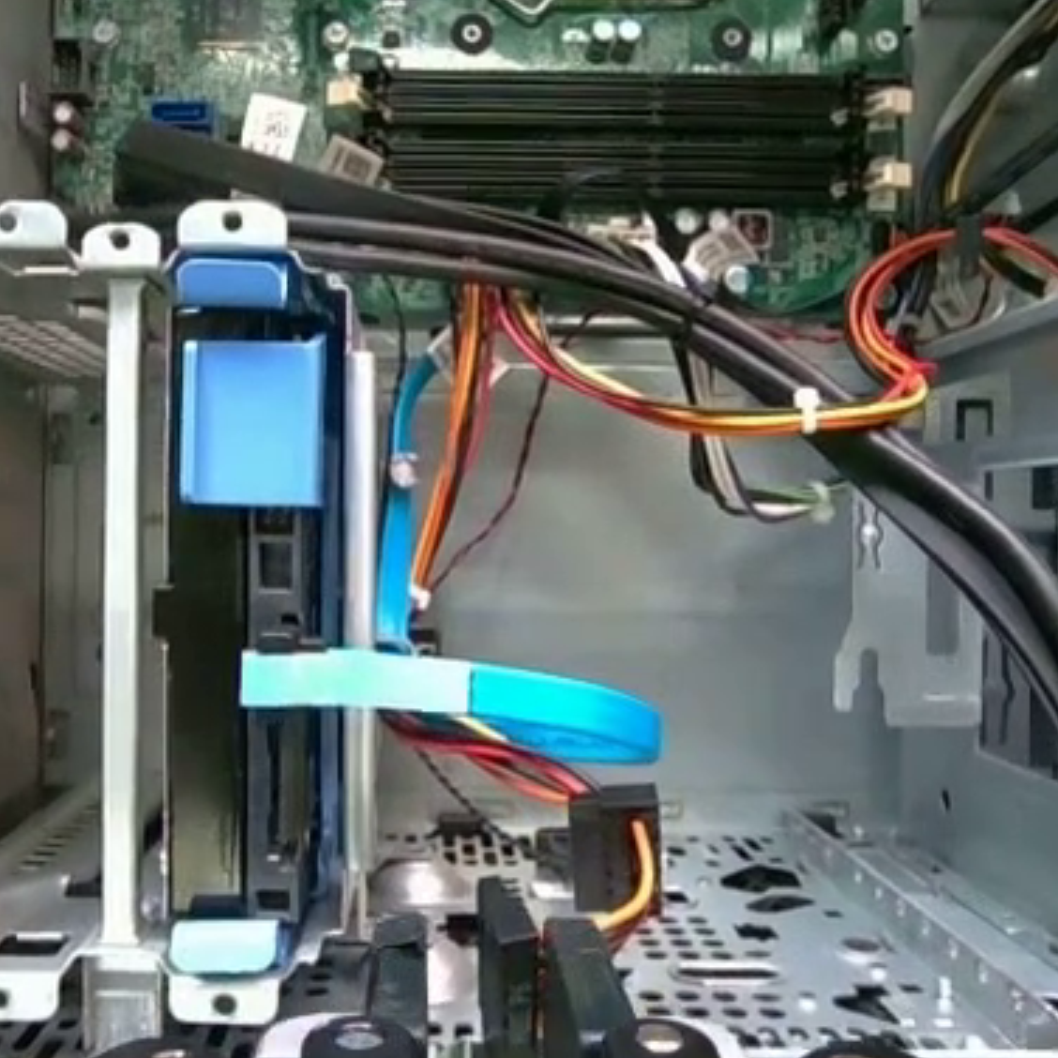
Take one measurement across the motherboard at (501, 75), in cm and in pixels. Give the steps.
Real size ≈ 24.4 cm
Edge pixels: (54, 75), (901, 75)
Apparent size = 901 - 54 = 847 px
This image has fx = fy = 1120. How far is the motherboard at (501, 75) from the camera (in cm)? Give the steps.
Depth = focal length × real size / apparent size = 1120 × 24.4 / 847 = 32.3 cm
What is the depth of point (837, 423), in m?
0.234
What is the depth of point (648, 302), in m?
0.259
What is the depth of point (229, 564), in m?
0.182
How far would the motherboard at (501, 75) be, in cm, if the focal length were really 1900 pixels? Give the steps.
Depth = focal length × real size / apparent size = 1900 × 24.4 / 847 = 54.7 cm
